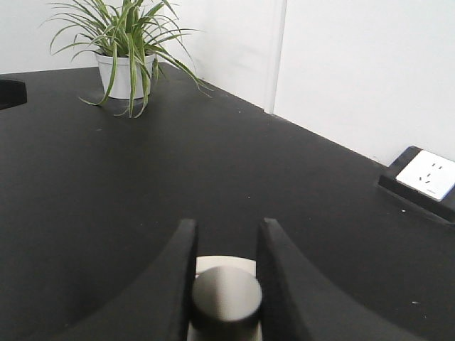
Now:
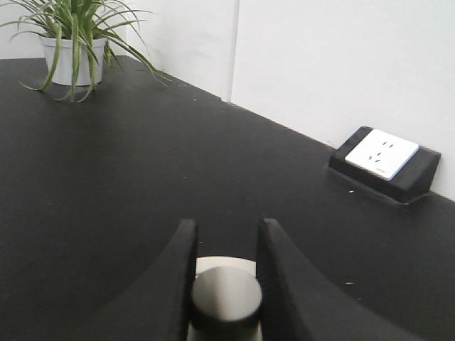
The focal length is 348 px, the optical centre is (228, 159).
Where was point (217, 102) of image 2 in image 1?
[260, 114]
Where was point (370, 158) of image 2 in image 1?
[420, 178]
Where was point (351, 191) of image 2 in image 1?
[403, 210]
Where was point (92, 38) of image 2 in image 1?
[144, 54]
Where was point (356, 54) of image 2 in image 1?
[405, 78]
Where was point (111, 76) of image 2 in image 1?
[157, 87]
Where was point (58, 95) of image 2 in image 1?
[116, 110]
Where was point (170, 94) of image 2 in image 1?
[215, 105]
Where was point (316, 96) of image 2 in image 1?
[363, 114]
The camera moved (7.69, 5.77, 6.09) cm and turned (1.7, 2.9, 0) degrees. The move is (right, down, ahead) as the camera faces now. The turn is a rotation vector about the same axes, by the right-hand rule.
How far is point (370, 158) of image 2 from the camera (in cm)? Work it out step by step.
Match in image 1: (420, 178)
Lens distortion: small
With the camera's turn undone = (420, 178) rotated by (-1.7, -2.9, 0) degrees = (398, 188)
Parallax in y = 188 - 158 = 30 px
Pixels from centre = 188 - 159 = 29 px
Depth = (focal length × move down - pixels from centre × move ahead) / parallax = (348 × 5.77 - 29 × 6.09) / 30 = (2007.96 - 176.61) / 30 = 1831.35 / 30 = 61.0 cm
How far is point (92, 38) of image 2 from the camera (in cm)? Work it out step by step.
Match in image 1: (144, 54)
Lens distortion: small
With the camera's turn undone = (144, 54) rotated by (-1.7, -2.9, 0) degrees = (126, 64)
Parallax in x = 126 - 92 = 34 px
Pixels from centre = 126 - 228 = -102 px
Depth = (focal length × move right - pixels from centre × move ahead) / parallax = (348 × 7.69 - (-102) × 6.09) / 34 = (2676.12 - (-621.18)) / 34 = 3297.3 / 34 = 97.0 cm
